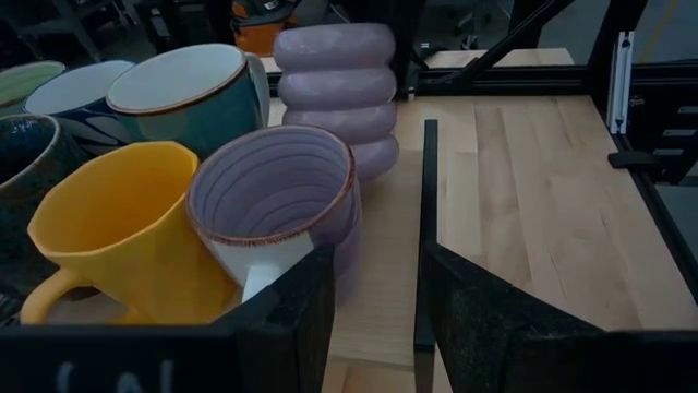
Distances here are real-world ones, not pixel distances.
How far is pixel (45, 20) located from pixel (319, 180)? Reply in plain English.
Taking depth into account, pixel (45, 20) and pixel (319, 180) are 169.9 inches apart.
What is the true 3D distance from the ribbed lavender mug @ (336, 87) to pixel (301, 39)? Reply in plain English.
The direct distance between the ribbed lavender mug @ (336, 87) and pixel (301, 39) works out to 1.4 inches.
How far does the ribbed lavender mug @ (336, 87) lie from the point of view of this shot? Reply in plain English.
The camera's distance to the ribbed lavender mug @ (336, 87) comes out to 8.8 inches.
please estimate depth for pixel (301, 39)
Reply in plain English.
From the lens, pixel (301, 39) is about 8.6 inches away.
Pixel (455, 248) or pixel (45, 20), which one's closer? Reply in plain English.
Depth-wise, of pixel (45, 20) and pixel (455, 248), the nearer is pixel (455, 248).
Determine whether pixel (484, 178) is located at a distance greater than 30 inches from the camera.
Nope
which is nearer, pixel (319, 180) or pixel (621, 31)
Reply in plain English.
Depth-wise, of pixel (319, 180) and pixel (621, 31), the nearer is pixel (319, 180).
